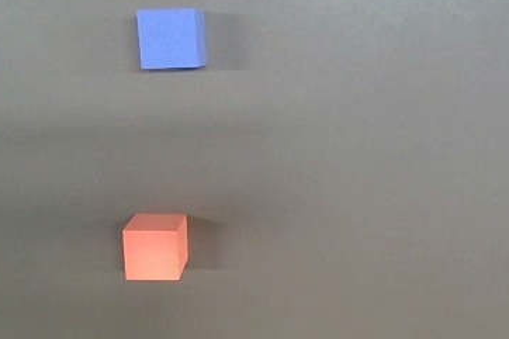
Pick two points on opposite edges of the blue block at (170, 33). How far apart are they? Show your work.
Actual span ≈ 6.0 cm
Edges: (170, 9), (172, 68)
Apparent span = √((172 − 170)² + (68 − 9)²) = 59 px
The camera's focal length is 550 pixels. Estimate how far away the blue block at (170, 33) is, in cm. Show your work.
Distance from the camera = focal length × actual span ÷ apparent span = 550 × 6.0 ÷ 59 = 55.9 cm
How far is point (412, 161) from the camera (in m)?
0.653
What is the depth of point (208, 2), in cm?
61.2
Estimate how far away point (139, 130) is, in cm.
64.7
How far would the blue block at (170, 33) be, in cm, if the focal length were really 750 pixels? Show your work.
Distance from the camera = focal length × actual span ÷ apparent span = 750 × 6.0 ÷ 59 = 76.3 cm
